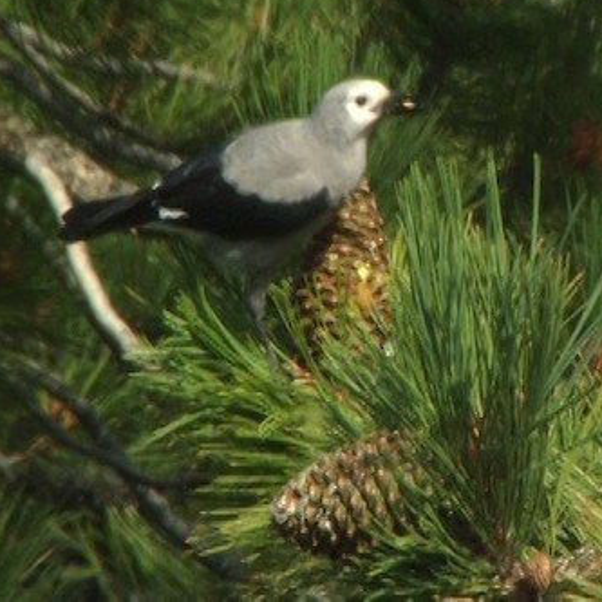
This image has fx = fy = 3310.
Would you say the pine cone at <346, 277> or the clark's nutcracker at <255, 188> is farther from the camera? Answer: the clark's nutcracker
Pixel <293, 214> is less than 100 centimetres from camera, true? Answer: nope
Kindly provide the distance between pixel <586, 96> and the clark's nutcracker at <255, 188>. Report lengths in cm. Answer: 27 centimetres
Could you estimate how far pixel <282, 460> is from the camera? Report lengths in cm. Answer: 192 centimetres
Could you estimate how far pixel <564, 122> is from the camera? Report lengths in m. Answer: 2.59 metres
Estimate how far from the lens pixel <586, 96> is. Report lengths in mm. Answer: 2591 millimetres
